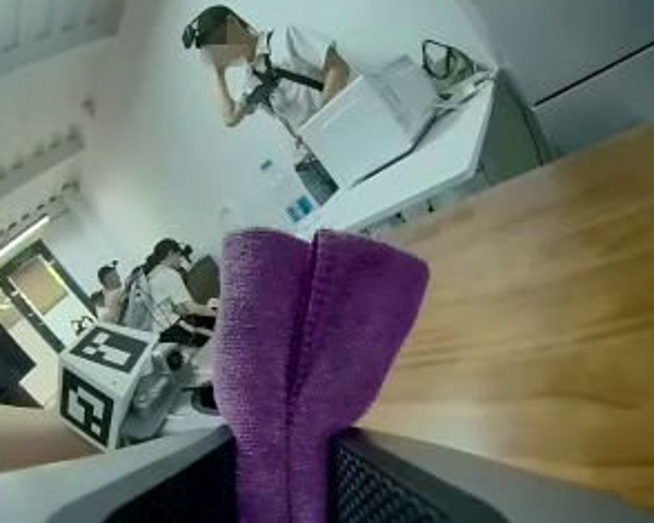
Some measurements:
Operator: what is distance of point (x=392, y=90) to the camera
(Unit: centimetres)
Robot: 98.3
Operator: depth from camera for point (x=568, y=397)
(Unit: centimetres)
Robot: 18.6
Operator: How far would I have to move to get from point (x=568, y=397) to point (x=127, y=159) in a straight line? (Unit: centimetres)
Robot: 402.6
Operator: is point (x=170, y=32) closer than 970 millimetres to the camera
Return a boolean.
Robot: False
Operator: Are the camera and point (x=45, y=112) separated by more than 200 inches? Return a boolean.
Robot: False
